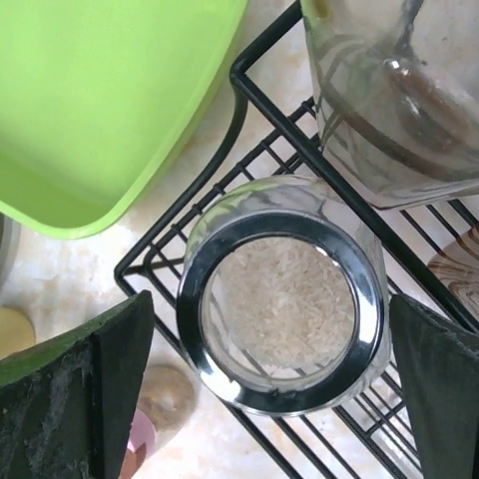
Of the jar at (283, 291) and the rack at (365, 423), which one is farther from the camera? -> rack
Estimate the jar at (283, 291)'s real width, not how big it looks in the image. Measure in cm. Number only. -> 6.9
